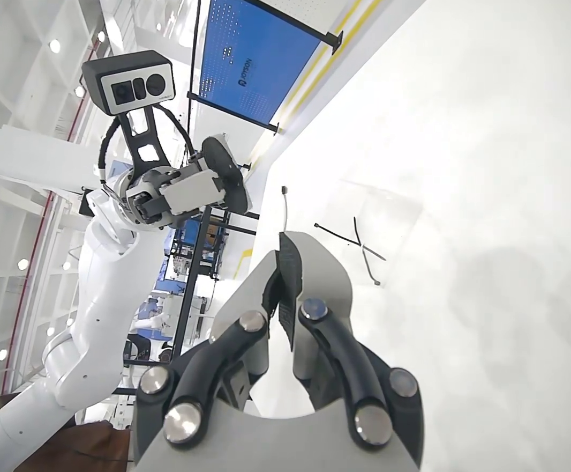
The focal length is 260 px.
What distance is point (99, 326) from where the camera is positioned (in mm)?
313

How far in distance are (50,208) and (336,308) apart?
5.679 metres

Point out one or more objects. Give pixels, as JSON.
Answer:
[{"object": "zip tie", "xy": [286, 211]}]

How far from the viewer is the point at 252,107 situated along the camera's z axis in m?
3.123

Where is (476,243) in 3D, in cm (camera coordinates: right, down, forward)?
(13.6, 0.6, 17.7)

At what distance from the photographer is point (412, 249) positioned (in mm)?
230

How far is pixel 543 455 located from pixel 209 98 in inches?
140.84

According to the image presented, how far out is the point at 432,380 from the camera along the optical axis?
0.186 metres

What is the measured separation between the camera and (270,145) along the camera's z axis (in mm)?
3660

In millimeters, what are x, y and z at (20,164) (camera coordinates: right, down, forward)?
(-3149, -844, 2916)

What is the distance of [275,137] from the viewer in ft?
11.399

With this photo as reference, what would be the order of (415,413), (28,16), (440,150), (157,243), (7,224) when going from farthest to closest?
(7,224)
(28,16)
(157,243)
(440,150)
(415,413)

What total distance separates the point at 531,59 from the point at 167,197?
27.4cm

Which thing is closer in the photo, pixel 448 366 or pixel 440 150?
pixel 448 366

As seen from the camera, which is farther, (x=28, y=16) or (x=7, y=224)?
(x=7, y=224)

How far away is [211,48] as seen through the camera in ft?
7.838

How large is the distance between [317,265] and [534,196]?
15.5cm

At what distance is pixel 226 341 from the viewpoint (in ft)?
0.254
